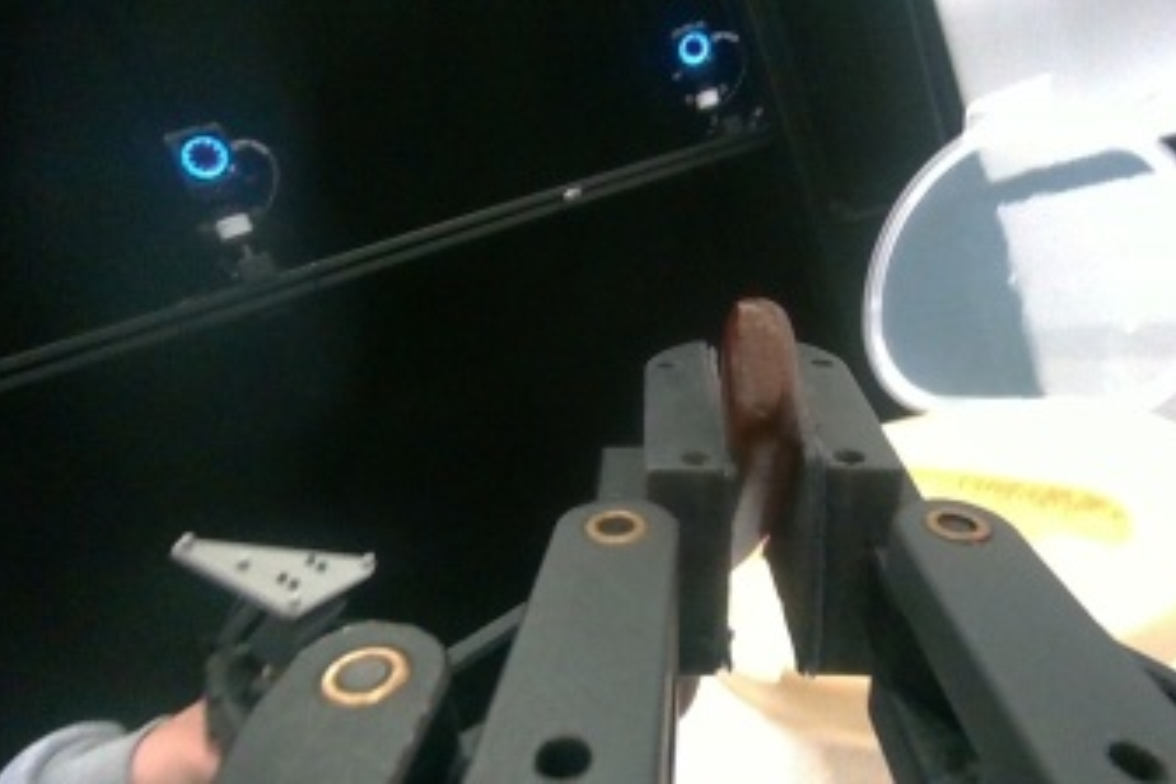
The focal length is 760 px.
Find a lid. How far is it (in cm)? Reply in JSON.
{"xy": [1051, 267], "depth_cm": 31.2}
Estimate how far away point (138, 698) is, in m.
1.023
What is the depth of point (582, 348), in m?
1.363
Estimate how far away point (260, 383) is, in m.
1.089
